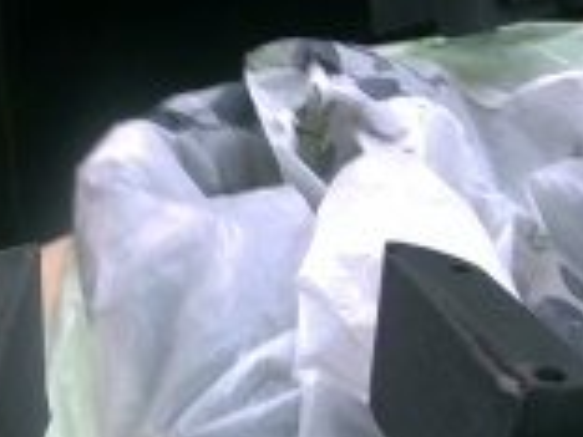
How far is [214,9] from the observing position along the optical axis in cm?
145.7

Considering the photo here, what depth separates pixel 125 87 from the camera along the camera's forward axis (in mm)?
1587

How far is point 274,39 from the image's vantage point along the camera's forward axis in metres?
1.419

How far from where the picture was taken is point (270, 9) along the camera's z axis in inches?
55.39
